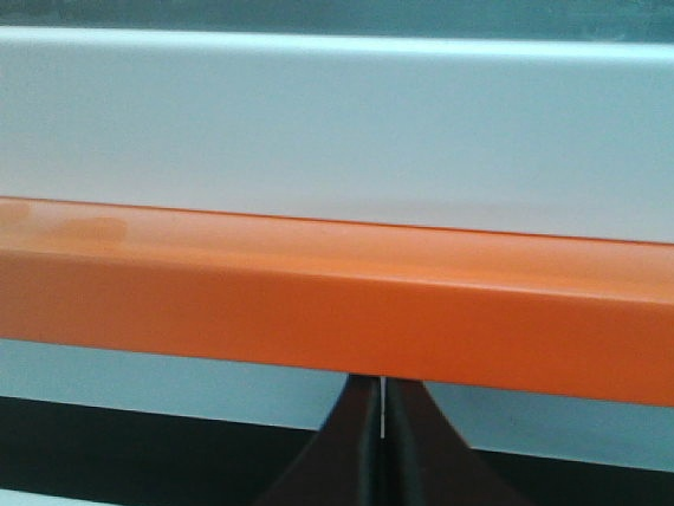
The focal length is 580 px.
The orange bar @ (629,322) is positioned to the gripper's right.
